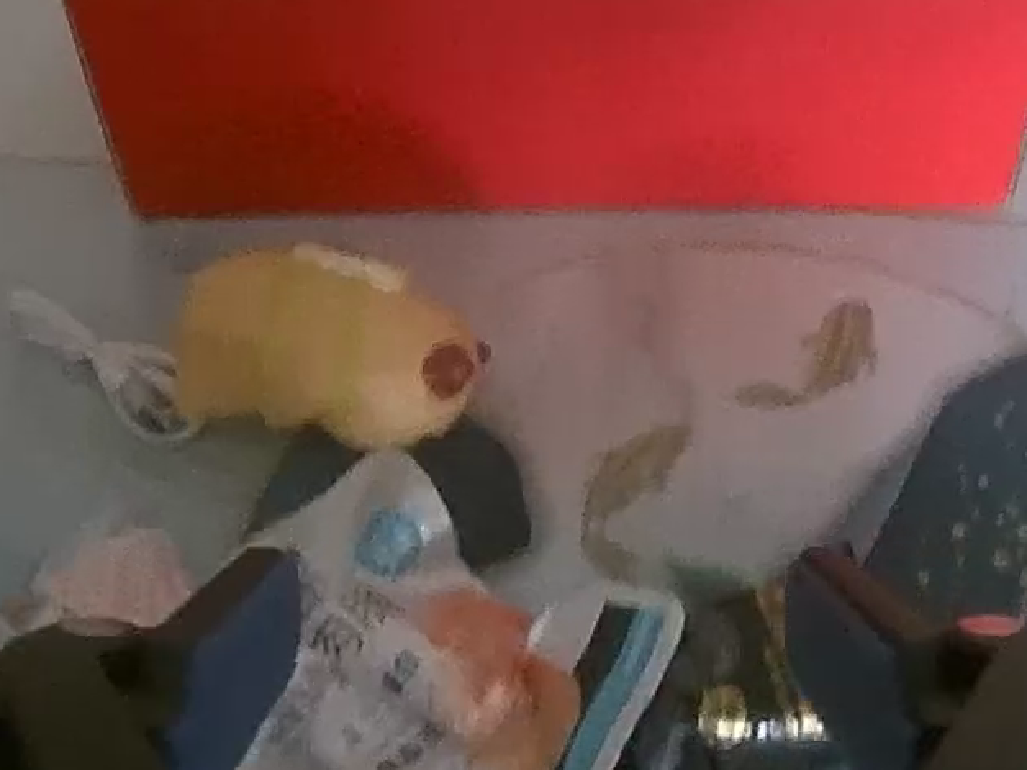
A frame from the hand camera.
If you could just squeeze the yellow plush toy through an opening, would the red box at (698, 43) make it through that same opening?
No.
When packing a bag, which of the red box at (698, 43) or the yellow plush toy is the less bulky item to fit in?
The yellow plush toy.
